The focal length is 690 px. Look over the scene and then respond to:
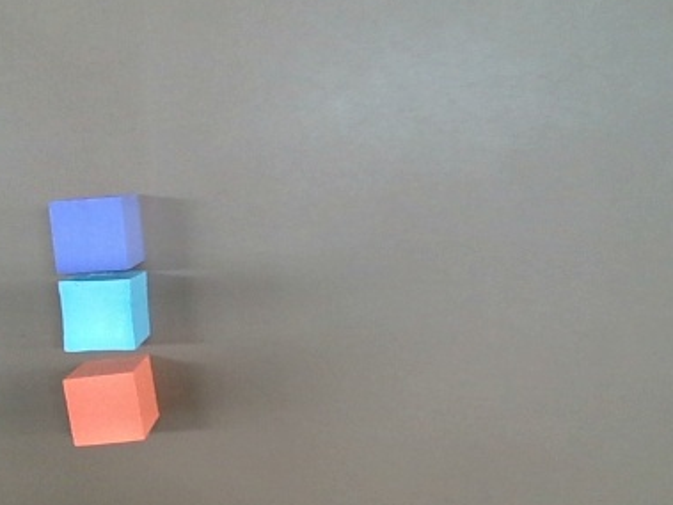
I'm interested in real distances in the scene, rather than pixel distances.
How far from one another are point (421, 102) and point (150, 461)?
0.411 meters

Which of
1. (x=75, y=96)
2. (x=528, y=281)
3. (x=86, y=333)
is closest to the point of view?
(x=86, y=333)

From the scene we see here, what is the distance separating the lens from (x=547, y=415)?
2.104ft

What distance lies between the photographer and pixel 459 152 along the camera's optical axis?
60.6 cm

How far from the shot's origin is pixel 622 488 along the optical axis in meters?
0.653

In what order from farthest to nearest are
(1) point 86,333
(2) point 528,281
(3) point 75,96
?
(2) point 528,281
(3) point 75,96
(1) point 86,333

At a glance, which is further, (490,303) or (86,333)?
(490,303)

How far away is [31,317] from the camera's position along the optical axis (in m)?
0.610

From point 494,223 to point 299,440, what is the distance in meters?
0.264

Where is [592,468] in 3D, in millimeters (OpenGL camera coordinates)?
(235, -201, -650)

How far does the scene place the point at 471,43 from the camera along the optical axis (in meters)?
0.595

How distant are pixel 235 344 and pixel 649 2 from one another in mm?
449

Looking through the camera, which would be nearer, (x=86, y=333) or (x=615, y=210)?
(x=86, y=333)

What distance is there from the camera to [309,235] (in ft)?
2.003

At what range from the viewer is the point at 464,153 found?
0.607 m

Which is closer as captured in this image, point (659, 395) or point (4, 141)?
point (4, 141)

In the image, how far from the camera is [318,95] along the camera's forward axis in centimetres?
59.5

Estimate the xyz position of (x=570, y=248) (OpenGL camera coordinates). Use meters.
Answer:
(0.202, 0.003, -0.622)

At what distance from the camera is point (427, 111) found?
1.970 ft

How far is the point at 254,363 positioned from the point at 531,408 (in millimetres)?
256

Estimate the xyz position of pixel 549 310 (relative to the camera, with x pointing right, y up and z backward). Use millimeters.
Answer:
(187, -52, -628)

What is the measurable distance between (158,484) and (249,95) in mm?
373

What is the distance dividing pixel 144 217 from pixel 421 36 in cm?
28.3
